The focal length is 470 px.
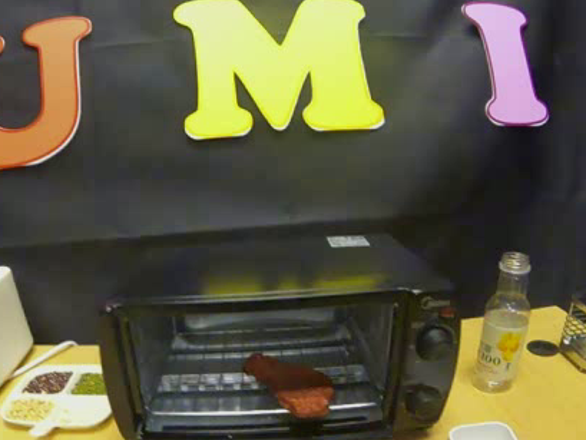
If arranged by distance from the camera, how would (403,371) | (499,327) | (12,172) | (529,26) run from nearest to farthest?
(403,371) → (499,327) → (12,172) → (529,26)

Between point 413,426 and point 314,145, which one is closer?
point 413,426

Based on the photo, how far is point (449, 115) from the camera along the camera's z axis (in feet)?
2.583

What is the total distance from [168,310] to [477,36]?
79.0 centimetres

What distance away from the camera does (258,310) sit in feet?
1.237

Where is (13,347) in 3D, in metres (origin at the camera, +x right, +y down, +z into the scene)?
(-0.411, 0.212, 0.562)

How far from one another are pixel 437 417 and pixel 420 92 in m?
0.609

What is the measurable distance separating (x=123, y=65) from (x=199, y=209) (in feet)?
1.007

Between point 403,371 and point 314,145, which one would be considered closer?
point 403,371

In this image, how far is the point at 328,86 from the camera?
0.756 meters

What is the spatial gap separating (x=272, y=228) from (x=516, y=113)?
537 mm

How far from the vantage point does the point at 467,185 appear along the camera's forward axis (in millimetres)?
805

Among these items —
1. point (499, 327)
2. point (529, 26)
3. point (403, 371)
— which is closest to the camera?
point (403, 371)

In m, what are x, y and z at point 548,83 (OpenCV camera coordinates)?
(0.538, -0.326, 0.803)

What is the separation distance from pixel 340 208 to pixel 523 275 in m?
0.359

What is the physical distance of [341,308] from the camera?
601 mm

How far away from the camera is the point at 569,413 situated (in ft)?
1.426

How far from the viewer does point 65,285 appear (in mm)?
697

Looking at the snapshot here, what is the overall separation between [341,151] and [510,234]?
0.387 m

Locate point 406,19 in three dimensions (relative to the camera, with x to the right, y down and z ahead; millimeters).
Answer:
(227, -425, 767)

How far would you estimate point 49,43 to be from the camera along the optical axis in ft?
2.128

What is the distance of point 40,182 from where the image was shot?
0.672 m

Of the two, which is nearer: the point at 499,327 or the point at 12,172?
the point at 499,327
